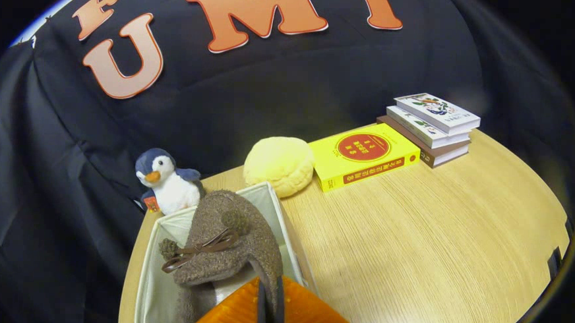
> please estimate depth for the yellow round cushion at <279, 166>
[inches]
roughly 16.9 inches
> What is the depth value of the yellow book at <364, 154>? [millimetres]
roughly 495 millimetres
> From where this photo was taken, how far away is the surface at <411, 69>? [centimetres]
roughly 63.6 centimetres
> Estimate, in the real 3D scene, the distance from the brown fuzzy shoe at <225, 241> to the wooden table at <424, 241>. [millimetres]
roughly 328 millimetres
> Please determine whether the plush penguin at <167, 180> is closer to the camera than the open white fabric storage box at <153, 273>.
no
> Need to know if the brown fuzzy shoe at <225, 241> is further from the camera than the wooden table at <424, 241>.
no
